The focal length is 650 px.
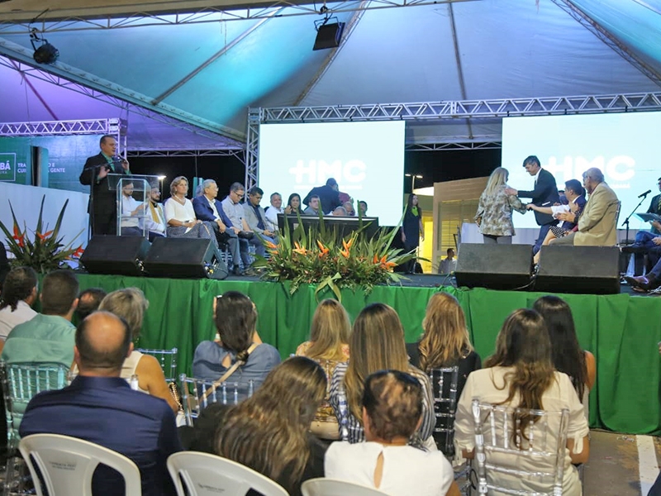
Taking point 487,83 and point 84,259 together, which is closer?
point 84,259

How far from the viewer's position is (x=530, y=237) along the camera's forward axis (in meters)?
10.3

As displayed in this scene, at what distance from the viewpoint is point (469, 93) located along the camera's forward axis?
1105 centimetres

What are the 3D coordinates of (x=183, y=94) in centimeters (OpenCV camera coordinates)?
(-240, -251, 1056)

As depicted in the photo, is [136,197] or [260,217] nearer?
[136,197]

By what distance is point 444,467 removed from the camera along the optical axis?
5.63 feet

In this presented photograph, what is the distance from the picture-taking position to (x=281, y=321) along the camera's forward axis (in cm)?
507

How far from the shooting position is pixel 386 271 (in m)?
4.90

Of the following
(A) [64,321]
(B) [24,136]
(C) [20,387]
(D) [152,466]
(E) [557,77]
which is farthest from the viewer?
(B) [24,136]

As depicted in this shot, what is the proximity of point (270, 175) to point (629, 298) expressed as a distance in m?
7.64

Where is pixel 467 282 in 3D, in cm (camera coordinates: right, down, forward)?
(102, 26, 483)

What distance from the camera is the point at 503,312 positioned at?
4.64m

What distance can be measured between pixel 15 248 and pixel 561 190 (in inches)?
279

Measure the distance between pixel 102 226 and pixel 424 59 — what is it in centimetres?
605

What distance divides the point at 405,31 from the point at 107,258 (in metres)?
6.22

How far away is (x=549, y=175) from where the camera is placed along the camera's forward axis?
6.41 metres

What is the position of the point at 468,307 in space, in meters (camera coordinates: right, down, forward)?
(1.00, 0.43, 4.70)

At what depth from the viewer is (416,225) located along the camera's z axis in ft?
33.3

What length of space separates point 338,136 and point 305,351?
8.26 metres

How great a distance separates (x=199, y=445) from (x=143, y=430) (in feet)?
0.57

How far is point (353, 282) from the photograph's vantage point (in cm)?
488

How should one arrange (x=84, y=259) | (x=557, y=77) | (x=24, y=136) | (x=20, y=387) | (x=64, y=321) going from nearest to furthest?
(x=20, y=387) → (x=64, y=321) → (x=84, y=259) → (x=557, y=77) → (x=24, y=136)

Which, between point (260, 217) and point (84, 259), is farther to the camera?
point (260, 217)
